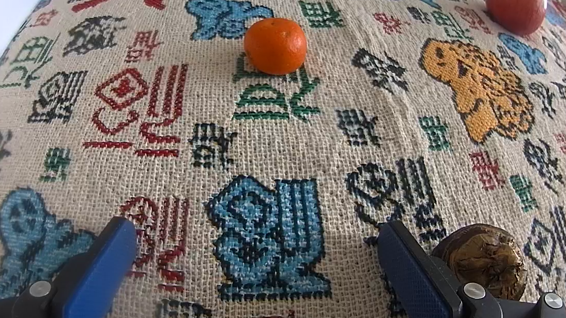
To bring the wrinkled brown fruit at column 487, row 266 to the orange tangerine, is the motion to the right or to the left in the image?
left

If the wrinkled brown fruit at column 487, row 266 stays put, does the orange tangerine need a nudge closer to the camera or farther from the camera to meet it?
closer

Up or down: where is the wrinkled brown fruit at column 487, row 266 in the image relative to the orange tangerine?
down

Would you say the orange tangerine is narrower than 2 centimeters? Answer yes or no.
no

